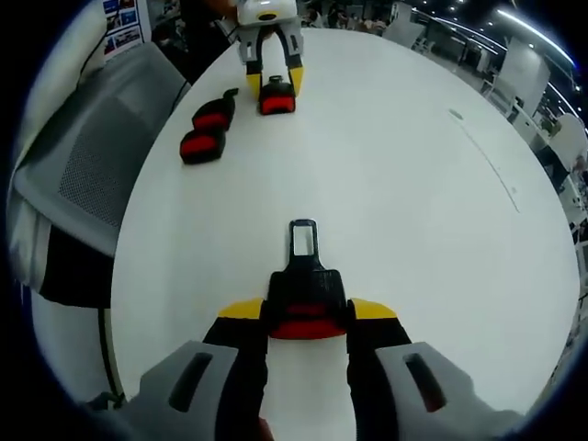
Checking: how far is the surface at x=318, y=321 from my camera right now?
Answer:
It's about 104 mm away.
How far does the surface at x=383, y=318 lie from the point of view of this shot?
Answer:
The surface at x=383, y=318 sits about 80 mm away.
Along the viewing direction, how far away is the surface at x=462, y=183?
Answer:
Close to 208 mm.
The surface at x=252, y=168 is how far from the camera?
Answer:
Its depth is about 205 mm.
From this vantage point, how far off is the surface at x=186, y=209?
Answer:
Roughly 179 mm.
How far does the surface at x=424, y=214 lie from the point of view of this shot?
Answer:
179 mm or so.
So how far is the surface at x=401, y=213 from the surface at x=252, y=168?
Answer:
Around 166 mm.
